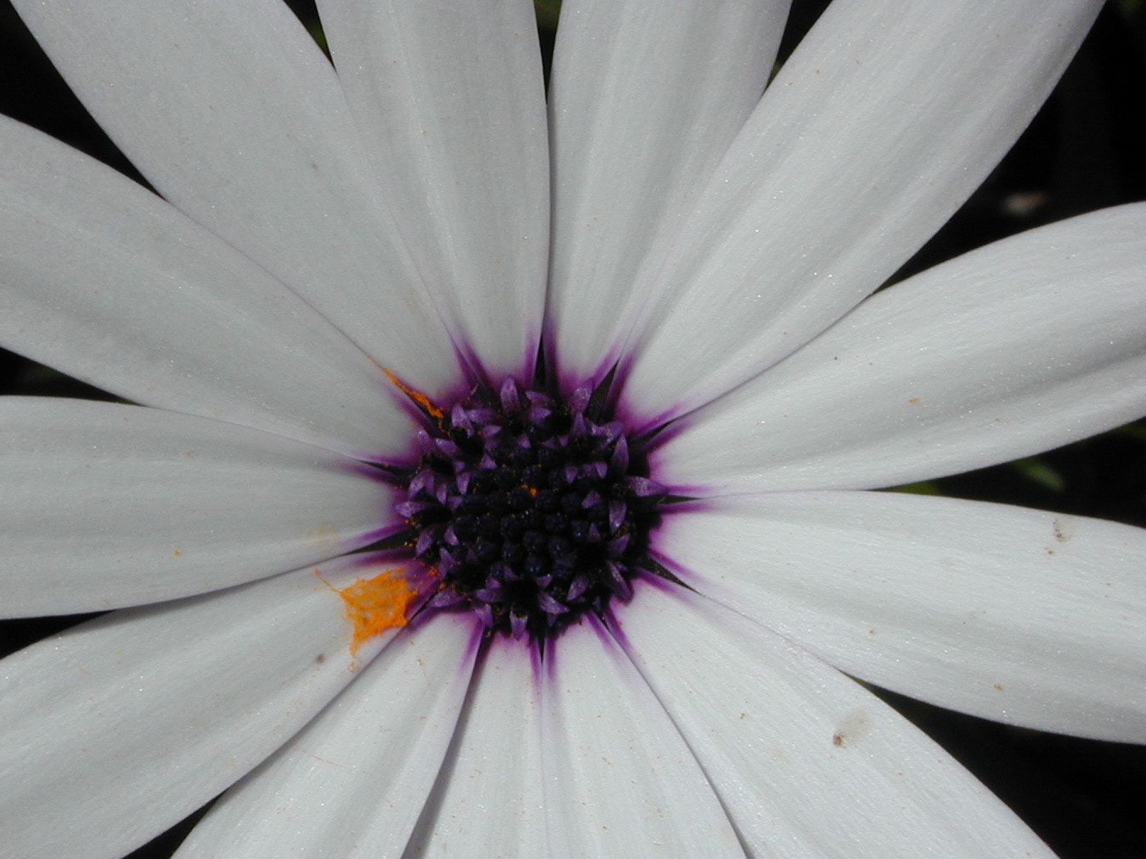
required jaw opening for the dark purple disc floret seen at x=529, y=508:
1.2 cm
